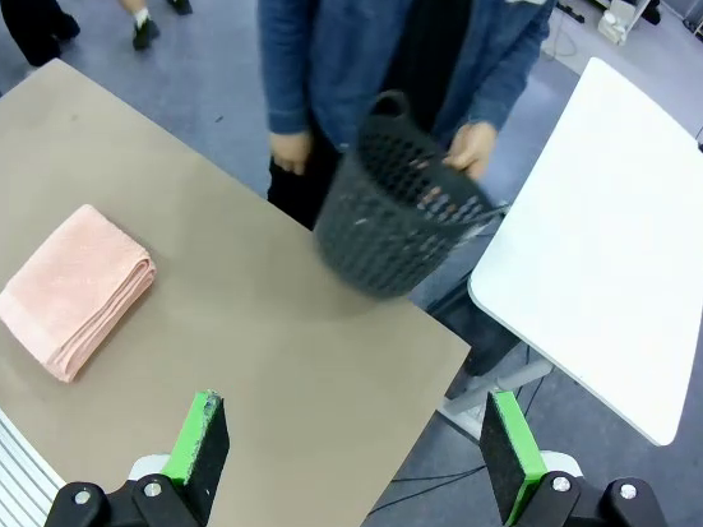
- From the camera, how far is the spot at pixel <3, 379>? A rough figure will do.
- approximately 59 cm
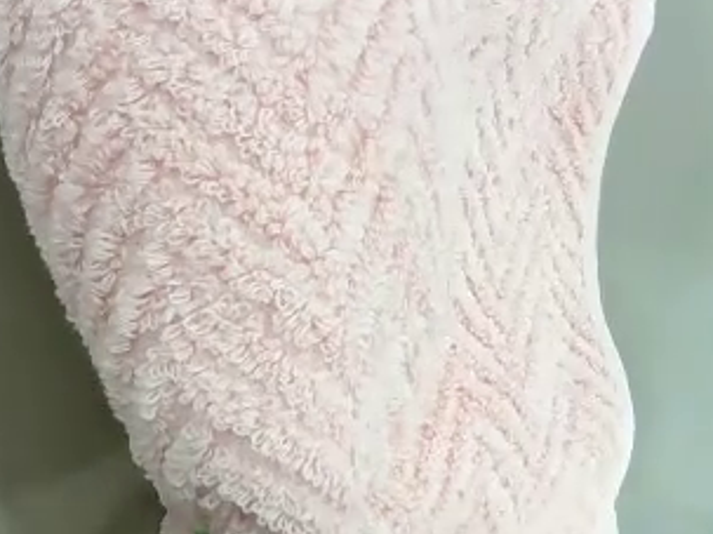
- From the camera, how far is the spot at pixel <431, 474>? A rough figure will do.
- approximately 16 cm
